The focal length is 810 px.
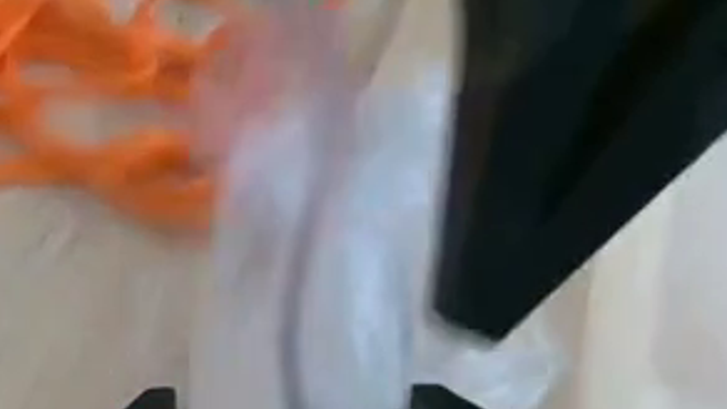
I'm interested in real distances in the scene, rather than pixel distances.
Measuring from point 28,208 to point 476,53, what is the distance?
4.52 inches

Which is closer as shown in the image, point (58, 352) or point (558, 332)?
point (58, 352)

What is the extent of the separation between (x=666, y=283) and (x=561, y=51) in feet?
0.761

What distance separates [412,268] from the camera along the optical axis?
0.242m

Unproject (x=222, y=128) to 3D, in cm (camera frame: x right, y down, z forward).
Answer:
(-3.9, -2.1, 22.0)

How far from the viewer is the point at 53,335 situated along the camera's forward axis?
0.168 metres

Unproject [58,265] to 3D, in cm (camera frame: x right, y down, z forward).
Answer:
(-6.9, 1.3, 17.6)

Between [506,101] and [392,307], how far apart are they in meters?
0.130

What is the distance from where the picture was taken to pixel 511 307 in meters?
0.114

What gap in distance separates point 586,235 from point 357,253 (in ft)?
0.409

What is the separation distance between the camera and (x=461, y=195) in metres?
0.113

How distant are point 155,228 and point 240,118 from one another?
0.045 meters

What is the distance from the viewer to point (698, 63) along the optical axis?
0.343 feet

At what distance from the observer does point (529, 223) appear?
0.110 metres

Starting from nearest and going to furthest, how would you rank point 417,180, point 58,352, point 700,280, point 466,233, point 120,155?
point 466,233 → point 58,352 → point 120,155 → point 417,180 → point 700,280

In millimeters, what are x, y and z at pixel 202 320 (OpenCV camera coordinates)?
(-39, 28, 192)

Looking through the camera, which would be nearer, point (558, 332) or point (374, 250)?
point (374, 250)

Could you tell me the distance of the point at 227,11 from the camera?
24.0 centimetres

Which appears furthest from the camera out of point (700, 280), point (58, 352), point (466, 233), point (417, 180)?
point (700, 280)

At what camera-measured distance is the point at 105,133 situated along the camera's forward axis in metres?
0.196

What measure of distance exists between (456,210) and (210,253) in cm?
10.3

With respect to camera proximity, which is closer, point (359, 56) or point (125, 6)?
point (125, 6)

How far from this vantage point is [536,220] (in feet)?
0.361
